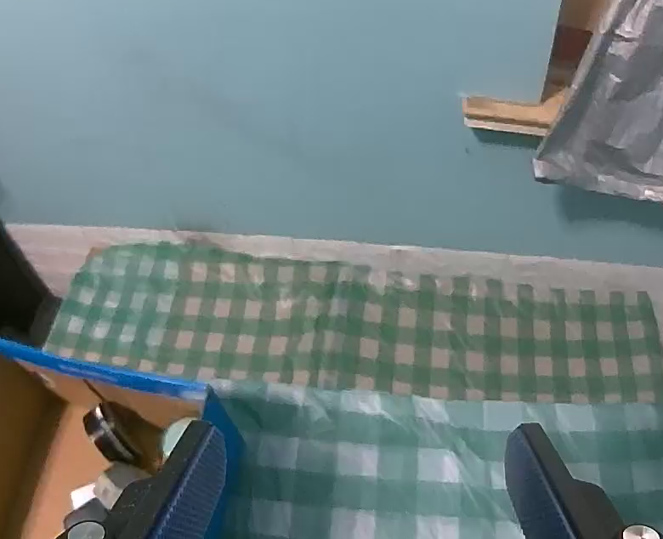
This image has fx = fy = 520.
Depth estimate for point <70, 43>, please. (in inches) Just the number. 26.7
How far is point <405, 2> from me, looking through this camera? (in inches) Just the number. 22.5
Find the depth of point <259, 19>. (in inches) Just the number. 24.5
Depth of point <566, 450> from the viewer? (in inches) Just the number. 15.8
